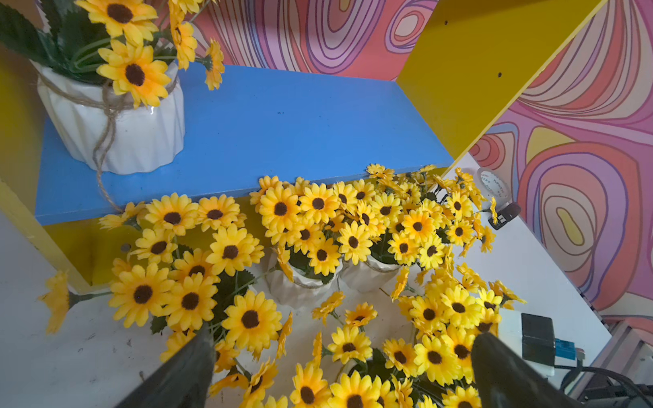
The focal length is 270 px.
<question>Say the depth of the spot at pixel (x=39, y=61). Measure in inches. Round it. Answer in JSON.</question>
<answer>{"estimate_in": 7}</answer>
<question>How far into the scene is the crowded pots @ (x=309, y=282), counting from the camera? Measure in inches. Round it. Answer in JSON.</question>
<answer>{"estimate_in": 12}</answer>
